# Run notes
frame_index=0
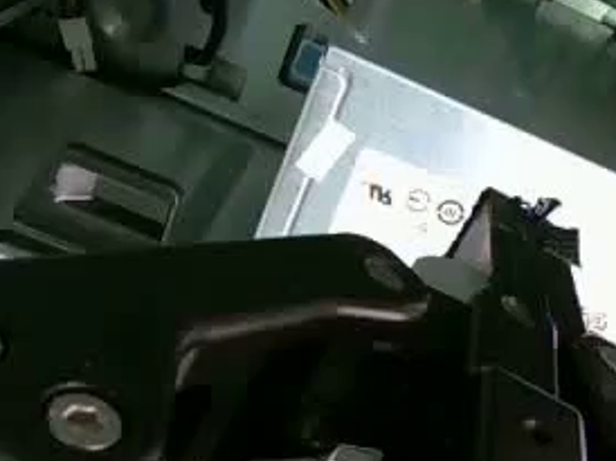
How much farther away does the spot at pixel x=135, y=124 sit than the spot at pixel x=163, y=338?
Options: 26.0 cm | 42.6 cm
26.0 cm
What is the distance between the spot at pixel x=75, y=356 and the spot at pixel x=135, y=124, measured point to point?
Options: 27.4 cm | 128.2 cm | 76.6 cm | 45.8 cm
27.4 cm
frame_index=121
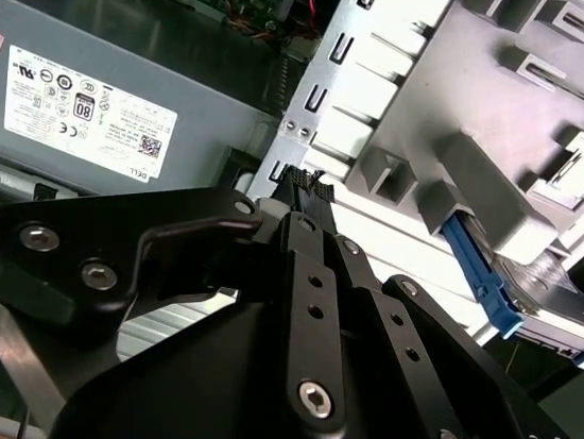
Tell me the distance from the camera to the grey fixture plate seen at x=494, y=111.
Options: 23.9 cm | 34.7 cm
34.7 cm
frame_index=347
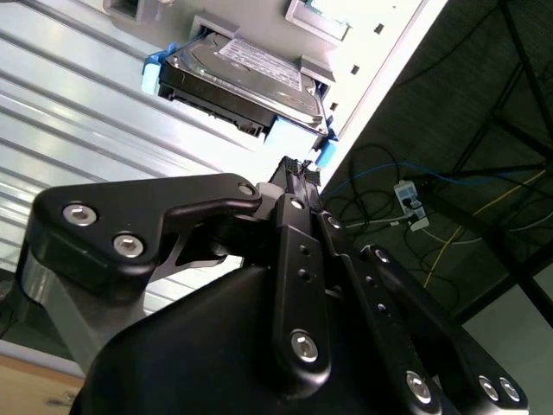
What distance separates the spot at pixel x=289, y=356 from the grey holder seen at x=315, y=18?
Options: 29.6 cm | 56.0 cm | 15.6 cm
29.6 cm
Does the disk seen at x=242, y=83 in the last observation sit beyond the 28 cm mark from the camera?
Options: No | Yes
No
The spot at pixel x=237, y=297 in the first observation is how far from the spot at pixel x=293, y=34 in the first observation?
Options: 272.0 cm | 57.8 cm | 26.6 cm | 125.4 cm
26.6 cm
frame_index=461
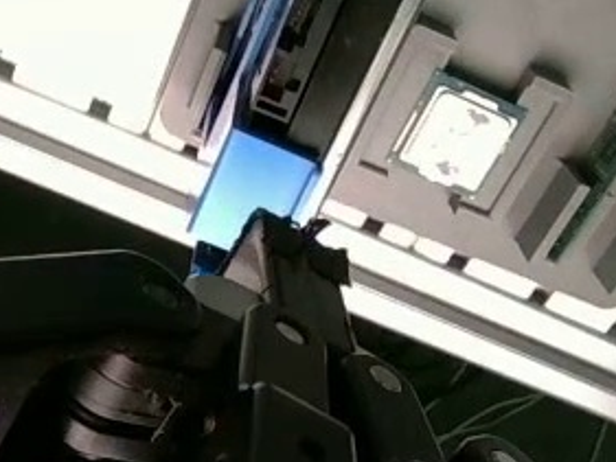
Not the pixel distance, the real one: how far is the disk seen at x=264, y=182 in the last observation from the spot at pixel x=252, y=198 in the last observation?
0.4 cm.
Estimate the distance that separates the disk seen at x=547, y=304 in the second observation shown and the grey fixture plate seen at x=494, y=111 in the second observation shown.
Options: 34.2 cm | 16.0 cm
16.0 cm
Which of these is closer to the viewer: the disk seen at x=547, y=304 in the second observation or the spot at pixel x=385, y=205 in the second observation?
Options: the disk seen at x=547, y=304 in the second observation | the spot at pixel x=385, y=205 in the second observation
the disk seen at x=547, y=304 in the second observation
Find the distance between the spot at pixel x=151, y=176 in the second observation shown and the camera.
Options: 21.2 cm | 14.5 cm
21.2 cm
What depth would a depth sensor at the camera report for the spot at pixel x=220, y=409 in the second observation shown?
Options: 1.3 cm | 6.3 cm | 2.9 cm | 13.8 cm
6.3 cm
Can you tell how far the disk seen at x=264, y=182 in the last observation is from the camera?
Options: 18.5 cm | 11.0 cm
18.5 cm
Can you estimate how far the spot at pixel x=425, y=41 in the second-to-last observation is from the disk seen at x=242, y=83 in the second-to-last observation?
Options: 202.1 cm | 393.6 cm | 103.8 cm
103.8 cm
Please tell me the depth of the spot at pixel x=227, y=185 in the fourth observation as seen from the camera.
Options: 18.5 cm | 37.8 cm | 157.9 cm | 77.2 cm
18.5 cm
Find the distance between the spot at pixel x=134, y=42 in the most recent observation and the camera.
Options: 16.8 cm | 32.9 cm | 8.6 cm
32.9 cm
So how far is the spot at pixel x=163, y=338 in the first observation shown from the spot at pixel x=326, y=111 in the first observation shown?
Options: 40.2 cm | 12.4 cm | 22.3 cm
12.4 cm
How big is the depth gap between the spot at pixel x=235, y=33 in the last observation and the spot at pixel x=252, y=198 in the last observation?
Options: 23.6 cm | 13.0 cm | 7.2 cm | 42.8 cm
13.0 cm
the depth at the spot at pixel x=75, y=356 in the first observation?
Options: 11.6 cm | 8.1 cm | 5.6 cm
8.1 cm
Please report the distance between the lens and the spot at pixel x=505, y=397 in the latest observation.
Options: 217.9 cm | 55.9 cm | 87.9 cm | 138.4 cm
138.4 cm
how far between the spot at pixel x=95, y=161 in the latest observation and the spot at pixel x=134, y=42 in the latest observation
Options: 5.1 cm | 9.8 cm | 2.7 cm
5.1 cm
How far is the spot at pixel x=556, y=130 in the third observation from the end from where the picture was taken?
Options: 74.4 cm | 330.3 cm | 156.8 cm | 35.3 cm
35.3 cm
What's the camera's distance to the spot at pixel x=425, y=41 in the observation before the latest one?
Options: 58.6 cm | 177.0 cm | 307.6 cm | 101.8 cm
101.8 cm
